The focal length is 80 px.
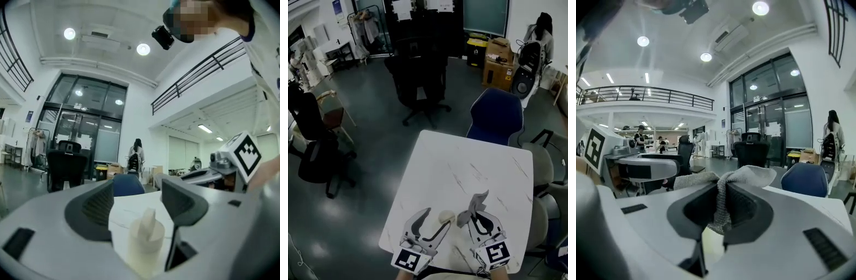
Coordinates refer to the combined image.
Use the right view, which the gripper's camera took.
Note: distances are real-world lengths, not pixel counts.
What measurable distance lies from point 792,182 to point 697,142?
4782mm

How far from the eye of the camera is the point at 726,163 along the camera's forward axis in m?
3.41

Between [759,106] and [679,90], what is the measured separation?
13.268 feet

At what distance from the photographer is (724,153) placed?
4.22m

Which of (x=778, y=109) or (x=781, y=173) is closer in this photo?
(x=781, y=173)

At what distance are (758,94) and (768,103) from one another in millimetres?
703

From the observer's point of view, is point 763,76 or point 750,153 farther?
point 763,76

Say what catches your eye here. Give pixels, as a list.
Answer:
- cloth (738, 177)

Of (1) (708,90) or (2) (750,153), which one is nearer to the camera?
(2) (750,153)

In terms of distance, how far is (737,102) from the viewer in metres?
3.94

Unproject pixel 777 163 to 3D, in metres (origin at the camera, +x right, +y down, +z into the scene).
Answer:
(2.211, 0.844, 2.452)

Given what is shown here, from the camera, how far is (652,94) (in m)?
3.15

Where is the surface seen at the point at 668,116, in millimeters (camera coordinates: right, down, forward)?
(-2505, -1209, 3958)

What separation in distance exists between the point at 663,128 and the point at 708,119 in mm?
3070

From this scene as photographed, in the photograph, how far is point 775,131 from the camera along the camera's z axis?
2522 mm

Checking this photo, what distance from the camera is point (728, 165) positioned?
3139 mm

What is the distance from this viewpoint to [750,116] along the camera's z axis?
337.5 cm

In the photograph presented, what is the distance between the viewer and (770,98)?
2510 millimetres
